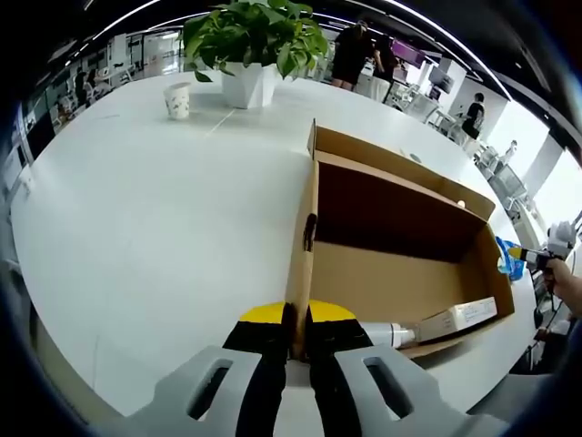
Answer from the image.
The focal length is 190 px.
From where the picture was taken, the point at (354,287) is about 7 in away.
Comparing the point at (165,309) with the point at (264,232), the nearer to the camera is the point at (165,309).
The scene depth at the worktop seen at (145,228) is 7 in.
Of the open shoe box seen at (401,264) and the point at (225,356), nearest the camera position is the point at (225,356).
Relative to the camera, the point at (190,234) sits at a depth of 8 in.
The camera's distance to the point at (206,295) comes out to 6 in.
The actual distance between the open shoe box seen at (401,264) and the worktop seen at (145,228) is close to 13 in.
